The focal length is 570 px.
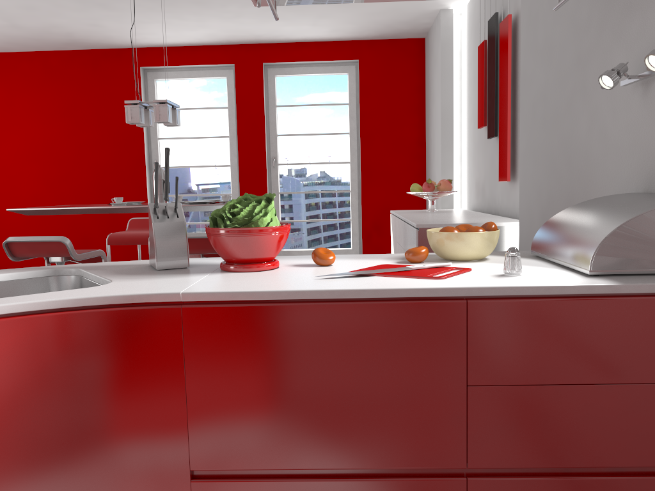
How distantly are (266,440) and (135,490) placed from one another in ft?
1.00

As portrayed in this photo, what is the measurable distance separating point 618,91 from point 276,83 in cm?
473

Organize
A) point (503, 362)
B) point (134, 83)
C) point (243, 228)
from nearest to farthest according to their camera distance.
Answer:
point (503, 362) → point (243, 228) → point (134, 83)

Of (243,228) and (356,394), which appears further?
(243,228)

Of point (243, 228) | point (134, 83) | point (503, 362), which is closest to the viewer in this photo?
point (503, 362)

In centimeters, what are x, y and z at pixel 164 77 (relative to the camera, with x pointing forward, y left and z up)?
(609, 175, 180)

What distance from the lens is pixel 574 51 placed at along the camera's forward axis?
208 centimetres

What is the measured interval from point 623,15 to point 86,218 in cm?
568

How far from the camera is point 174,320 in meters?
1.21

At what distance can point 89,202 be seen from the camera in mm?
6146

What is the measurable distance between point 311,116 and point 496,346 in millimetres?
5189

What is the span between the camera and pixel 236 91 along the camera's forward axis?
5971 millimetres

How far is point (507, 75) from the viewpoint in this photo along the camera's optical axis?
3.46m

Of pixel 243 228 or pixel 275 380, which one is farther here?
pixel 243 228

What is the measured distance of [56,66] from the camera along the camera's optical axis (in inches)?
236

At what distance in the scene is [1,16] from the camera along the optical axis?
4819 millimetres

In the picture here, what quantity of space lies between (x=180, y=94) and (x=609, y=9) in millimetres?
5052

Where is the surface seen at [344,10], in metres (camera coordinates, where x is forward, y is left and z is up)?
(4.88, -0.15, 2.02)

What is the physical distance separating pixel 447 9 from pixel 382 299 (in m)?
4.38

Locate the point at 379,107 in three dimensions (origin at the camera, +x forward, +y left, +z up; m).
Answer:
(5.94, -0.55, 1.44)

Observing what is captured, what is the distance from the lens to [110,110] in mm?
6034

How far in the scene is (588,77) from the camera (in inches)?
77.3

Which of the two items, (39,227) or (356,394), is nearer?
(356,394)
